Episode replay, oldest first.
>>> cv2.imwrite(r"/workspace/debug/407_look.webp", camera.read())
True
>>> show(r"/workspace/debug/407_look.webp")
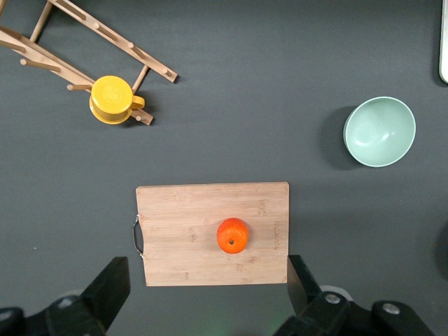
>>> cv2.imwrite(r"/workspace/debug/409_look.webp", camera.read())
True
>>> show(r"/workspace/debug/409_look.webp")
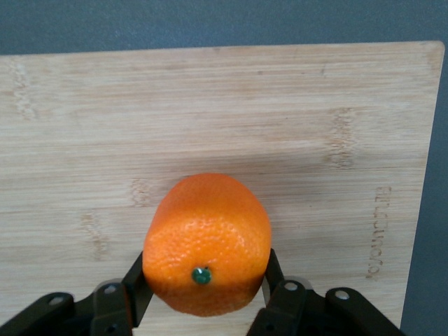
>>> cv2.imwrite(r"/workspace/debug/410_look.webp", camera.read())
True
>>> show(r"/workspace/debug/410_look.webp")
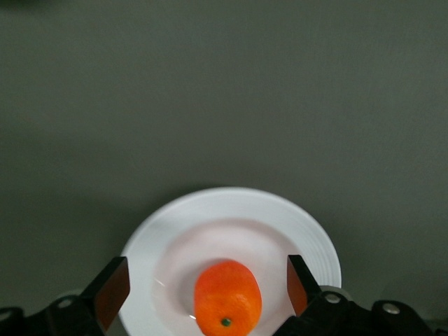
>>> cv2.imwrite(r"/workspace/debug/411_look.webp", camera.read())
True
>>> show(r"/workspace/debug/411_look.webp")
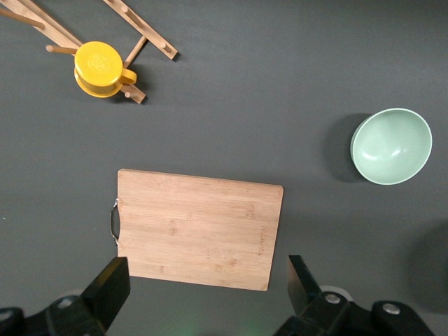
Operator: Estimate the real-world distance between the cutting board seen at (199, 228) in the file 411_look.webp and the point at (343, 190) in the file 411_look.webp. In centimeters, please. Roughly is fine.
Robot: about 30 centimetres
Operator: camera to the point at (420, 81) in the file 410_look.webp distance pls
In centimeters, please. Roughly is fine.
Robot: about 26 centimetres
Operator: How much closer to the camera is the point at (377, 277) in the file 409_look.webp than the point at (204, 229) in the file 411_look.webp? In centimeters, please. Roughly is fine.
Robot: 37 centimetres
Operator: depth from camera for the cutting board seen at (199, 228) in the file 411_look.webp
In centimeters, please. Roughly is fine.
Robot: about 56 centimetres
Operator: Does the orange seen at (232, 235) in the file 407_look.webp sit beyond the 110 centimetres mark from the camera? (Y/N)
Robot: N
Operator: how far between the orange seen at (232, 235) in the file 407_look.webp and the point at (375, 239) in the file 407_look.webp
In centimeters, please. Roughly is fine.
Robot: about 34 centimetres
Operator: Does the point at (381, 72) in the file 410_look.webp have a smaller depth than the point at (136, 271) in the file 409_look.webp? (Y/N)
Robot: N
